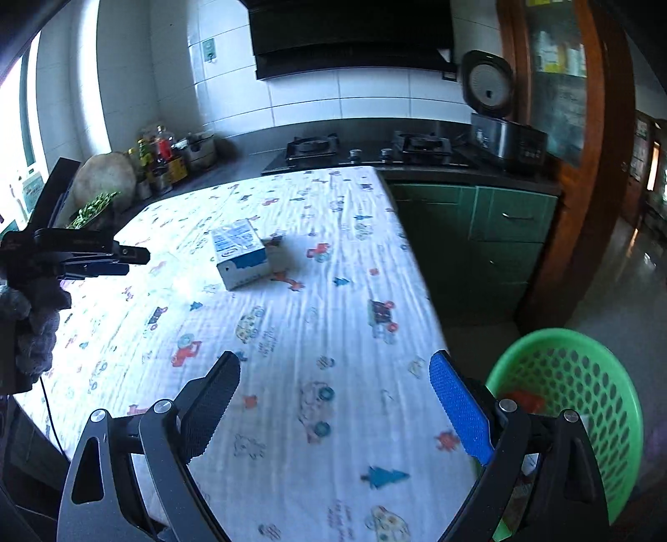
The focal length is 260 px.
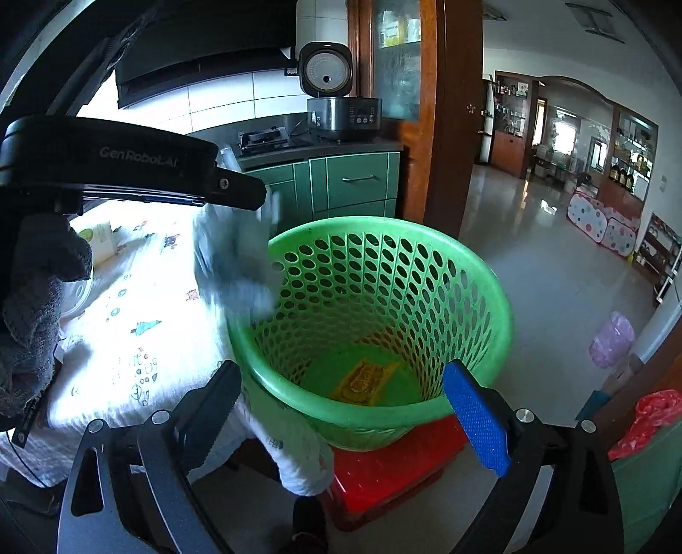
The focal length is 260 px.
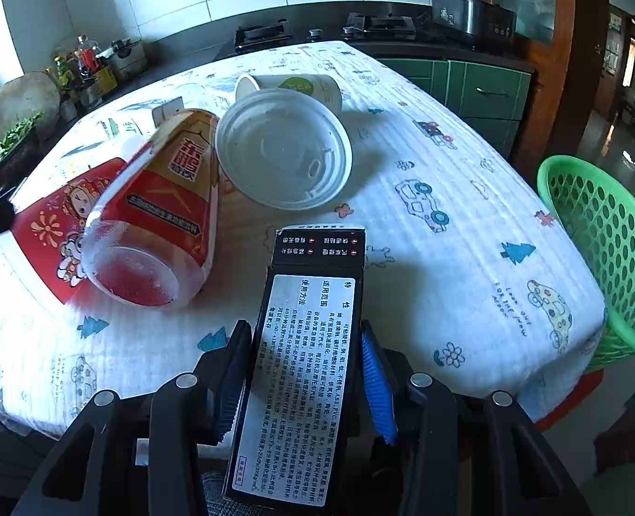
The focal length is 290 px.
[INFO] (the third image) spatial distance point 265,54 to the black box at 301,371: 27.3 inches.
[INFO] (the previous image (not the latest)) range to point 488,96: 132.1 inches.
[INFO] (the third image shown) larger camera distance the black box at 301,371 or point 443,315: Point 443,315.
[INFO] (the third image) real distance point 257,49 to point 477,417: 35.8 inches.
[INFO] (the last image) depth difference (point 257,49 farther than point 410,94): 13.6 inches.
